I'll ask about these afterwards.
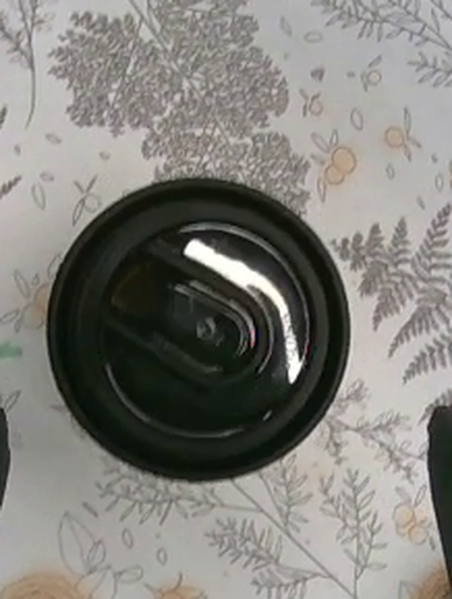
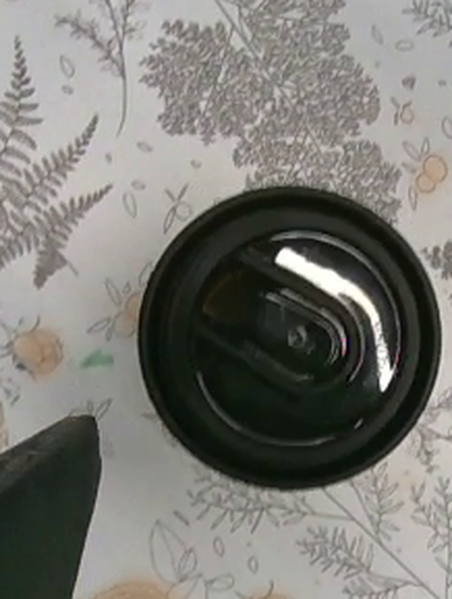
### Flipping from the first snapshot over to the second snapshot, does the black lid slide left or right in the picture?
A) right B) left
A) right

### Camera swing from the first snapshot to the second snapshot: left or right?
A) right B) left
B) left

